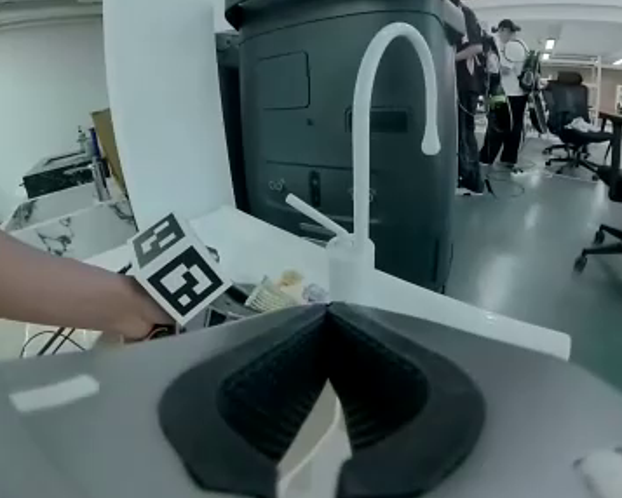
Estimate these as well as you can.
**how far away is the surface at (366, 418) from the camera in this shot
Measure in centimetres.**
9.7cm.

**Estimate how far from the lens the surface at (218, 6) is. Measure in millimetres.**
427mm.

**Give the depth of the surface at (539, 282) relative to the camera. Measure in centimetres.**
106.6cm.

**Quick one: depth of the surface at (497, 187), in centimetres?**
190.2cm.

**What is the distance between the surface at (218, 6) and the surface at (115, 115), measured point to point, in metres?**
0.352m.

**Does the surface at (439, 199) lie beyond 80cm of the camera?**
No.

